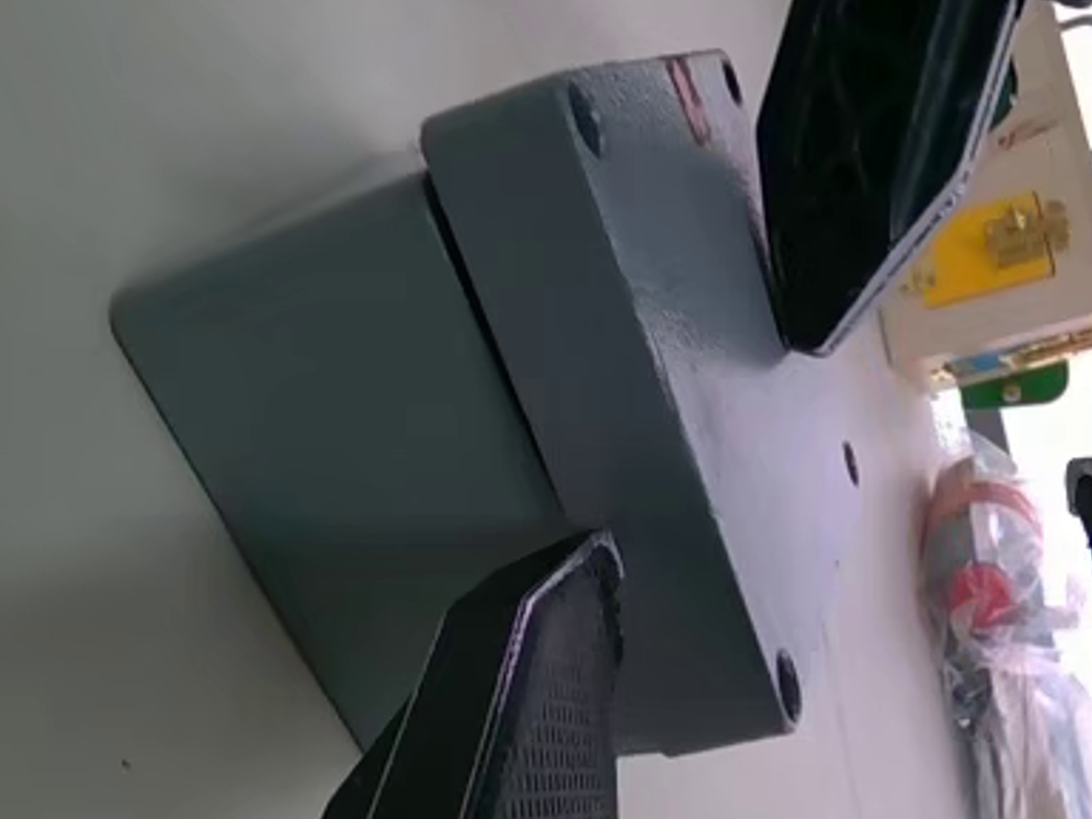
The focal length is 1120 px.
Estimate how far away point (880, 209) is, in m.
0.14
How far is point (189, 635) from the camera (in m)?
0.10
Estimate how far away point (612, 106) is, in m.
0.11
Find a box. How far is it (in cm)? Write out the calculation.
Pixel: (308, 453)
Endpoints: (407, 173), (727, 743)
Size in pixels = sqrt((727 - 407)**2 + (743 - 173)**2) = 654 px
Physical size ~ 6.5 cm
Distance = focal length * physical size / size in pixels = 1120 * 6.5 / 654 = 11.1 cm
